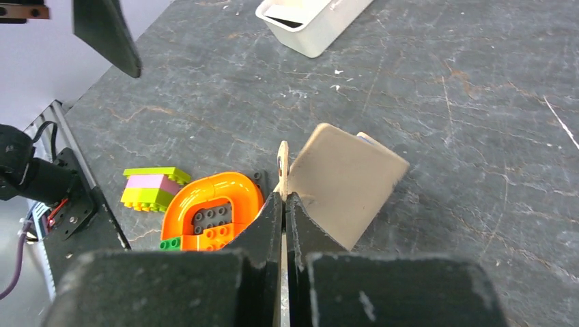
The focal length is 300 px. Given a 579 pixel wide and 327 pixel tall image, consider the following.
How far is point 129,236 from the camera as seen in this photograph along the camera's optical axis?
398 mm

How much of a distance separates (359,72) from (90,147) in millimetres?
488

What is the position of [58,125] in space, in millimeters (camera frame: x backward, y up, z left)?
(-620, 83, 487)

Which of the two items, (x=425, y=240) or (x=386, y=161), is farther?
(x=425, y=240)

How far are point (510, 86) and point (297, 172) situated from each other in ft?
0.838

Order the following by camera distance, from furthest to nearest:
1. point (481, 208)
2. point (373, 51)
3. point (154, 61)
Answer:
point (154, 61)
point (373, 51)
point (481, 208)

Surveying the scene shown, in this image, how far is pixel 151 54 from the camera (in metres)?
0.592

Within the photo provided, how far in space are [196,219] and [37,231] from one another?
1.120ft

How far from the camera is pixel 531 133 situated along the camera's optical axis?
0.258 meters

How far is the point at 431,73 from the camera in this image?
0.323 m

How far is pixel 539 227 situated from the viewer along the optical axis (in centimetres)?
22.7

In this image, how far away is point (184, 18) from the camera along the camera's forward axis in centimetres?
60.3

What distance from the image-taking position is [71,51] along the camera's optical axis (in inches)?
25.77

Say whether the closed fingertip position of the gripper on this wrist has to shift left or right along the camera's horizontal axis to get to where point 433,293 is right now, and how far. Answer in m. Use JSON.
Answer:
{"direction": "right", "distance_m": 0.017}

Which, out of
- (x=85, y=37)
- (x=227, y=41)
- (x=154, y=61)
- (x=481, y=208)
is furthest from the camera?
(x=154, y=61)

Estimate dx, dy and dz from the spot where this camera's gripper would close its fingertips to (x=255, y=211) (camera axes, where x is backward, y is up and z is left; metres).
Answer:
(-0.158, -0.032, 0.033)

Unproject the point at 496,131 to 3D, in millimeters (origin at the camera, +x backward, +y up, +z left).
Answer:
(-270, 31, -192)

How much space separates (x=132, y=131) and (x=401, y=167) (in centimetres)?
46.9

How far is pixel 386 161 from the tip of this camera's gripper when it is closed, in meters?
0.068

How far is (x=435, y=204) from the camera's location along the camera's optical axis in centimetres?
26.4

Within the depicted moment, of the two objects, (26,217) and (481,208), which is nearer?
(481,208)

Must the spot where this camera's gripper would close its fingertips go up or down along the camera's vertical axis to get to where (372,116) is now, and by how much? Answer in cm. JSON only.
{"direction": "up", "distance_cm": 7.0}

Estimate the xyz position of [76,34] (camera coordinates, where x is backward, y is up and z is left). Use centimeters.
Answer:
(-23.0, 10.2, 16.6)

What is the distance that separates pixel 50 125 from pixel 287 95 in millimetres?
562

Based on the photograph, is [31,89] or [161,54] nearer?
[161,54]

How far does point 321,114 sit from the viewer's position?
14.05 inches

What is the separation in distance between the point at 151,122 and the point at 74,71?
0.360m
